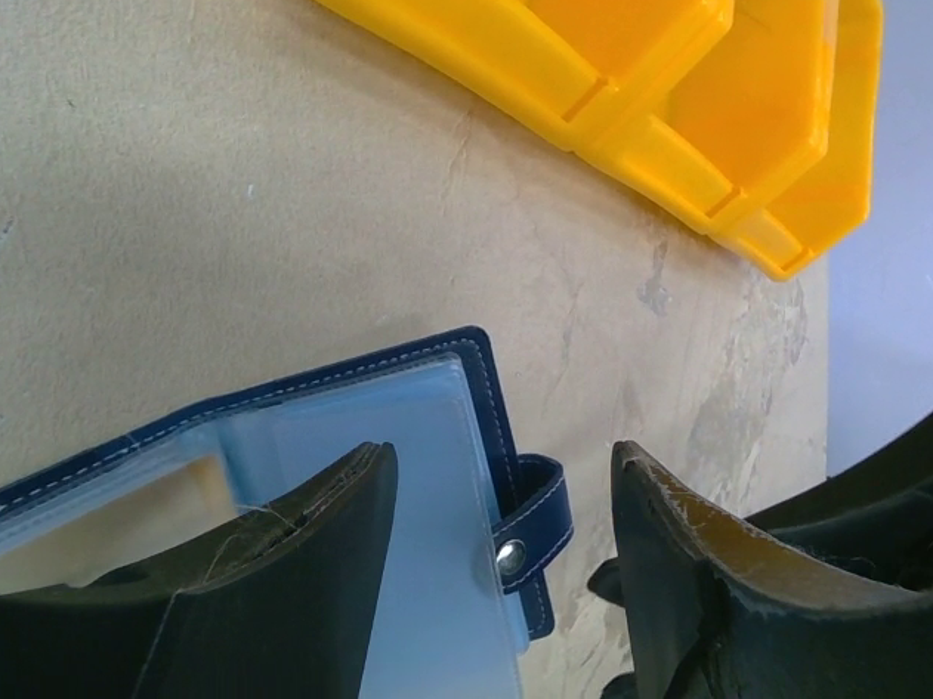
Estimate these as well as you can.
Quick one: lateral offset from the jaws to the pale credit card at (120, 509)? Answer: 3.5 inches to the left.
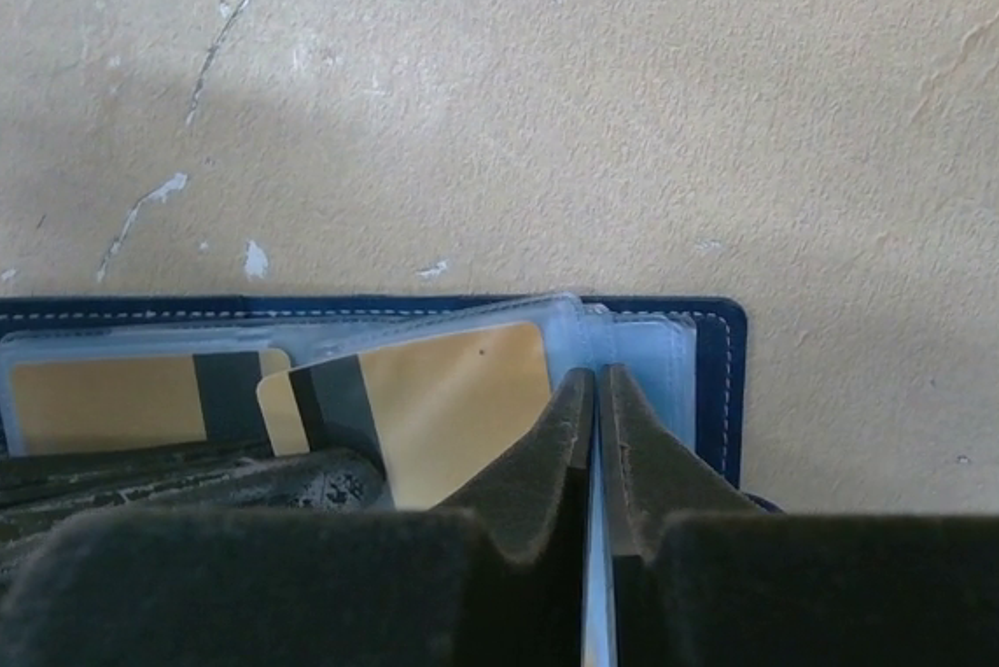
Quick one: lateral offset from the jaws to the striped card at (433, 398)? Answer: 1.3 inches to the left.
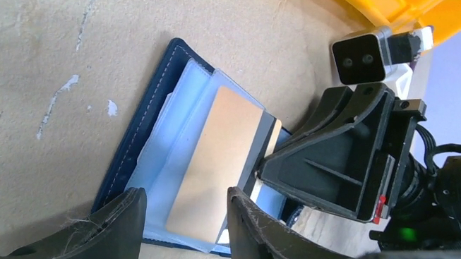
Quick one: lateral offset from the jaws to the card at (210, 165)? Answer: 0.5 inches to the right.
